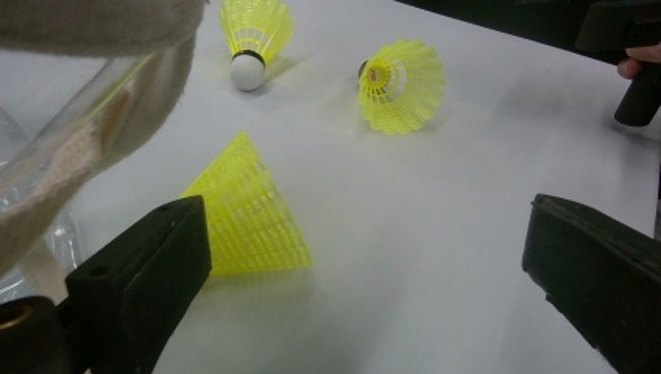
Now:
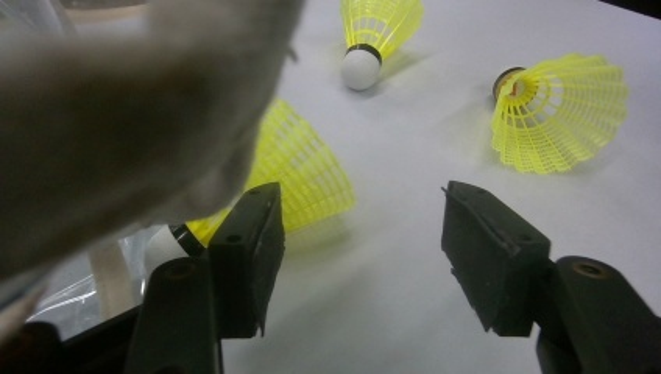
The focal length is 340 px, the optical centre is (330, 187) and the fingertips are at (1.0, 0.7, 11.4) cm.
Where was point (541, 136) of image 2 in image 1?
[399, 107]
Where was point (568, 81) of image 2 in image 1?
[407, 63]
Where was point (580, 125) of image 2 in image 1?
[422, 94]
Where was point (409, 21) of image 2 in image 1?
[282, 29]
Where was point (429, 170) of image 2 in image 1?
[320, 144]
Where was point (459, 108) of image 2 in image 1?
[335, 95]
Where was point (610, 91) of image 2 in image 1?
[432, 65]
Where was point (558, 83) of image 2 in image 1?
[402, 66]
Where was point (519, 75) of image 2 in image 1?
[373, 63]
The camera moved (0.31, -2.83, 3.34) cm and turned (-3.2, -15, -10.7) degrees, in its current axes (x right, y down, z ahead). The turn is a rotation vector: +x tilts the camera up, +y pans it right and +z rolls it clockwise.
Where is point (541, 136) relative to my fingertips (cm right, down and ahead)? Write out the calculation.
In image 1: (399, 107)
Lens distortion: small
Without the rotation = (399, 107) rotated by (3.2, 15, 10.7) degrees = (519, 102)
Disparity in y = 102 - 136 = -34 px
Pixels from centre = 102 - 187 = -85 px
Depth = (focal length * move down - pixels from centre * move ahead) / disparity = (340 * (-2.83) - (-85) * 3.34) / (-34) = (-962.2 - (-283.9)) / (-34) = -678.3 / (-34) = 19.9 cm
Right of the camera ~ 12.5 cm
Down from the camera ~ -3.0 cm
Offset = (right, down, depth) - fingertips = (12.5, -3.0, 19.9) - (1.0, 0.7, 11.4) = (11.5, -3.7, 8.5) cm
Between the fingers? no
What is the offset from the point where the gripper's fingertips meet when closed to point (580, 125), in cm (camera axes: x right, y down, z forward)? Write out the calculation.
In image 1: (422, 94)
Lens distortion: small
Without the rotation = (422, 94) rotated by (3.2, 15, 10.7) degrees = (551, 91)
Disparity in y = 91 - 125 = -34 px
Pixels from centre = 91 - 187 = -96 px
Depth = (focal length * move down - pixels from centre * move ahead) / disparity = (340 * (-2.83) - (-96) * 3.34) / (-34) = (-962.2 - (-320.64)) / (-34) = -641.56 / (-34) = 18.9 cm
Right of the camera ~ 14.1 cm
Down from the camera ~ -3.5 cm
Offset = (right, down, depth) - fingertips = (14.1, -3.5, 18.9) - (1.0, 0.7, 11.4) = (13.1, -4.2, 7.5) cm
Between the fingers? no
